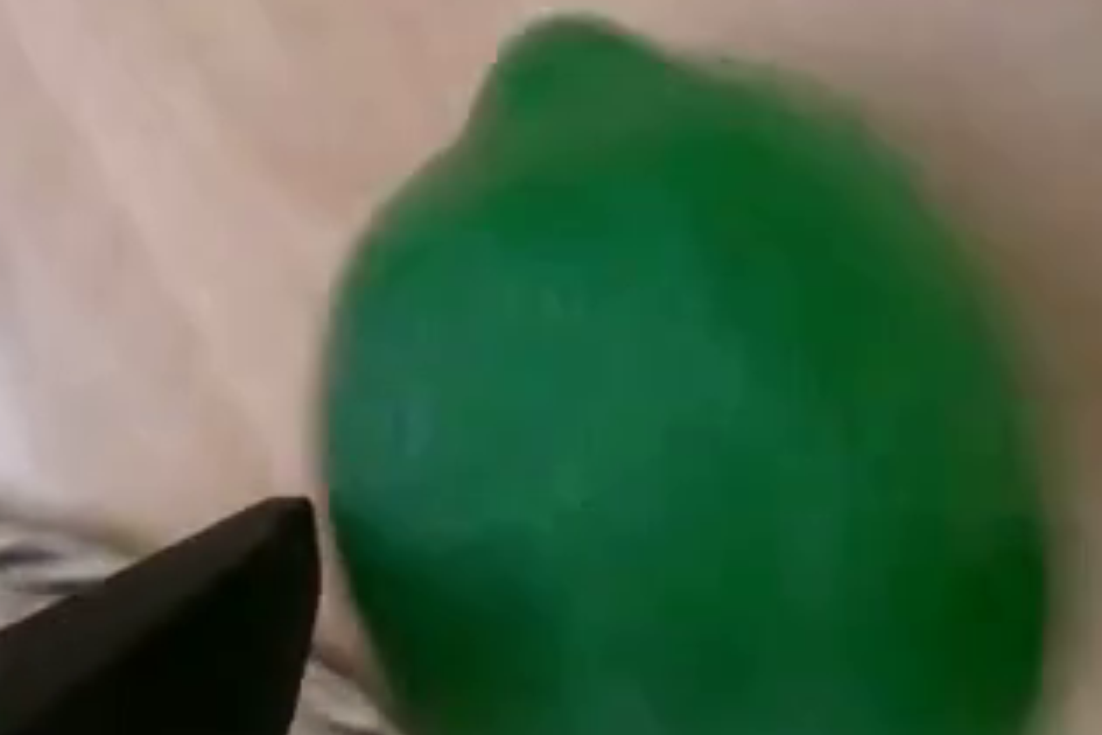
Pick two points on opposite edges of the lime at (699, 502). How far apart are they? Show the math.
Physical size ≈ 7.0 cm
Opposite edges: (322, 371), (1049, 624)
Size in pixels = √((1049 - 322)² + (624 - 371)²) = 770 px
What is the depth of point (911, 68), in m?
0.125
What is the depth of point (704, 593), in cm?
8.9
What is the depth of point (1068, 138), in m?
0.120
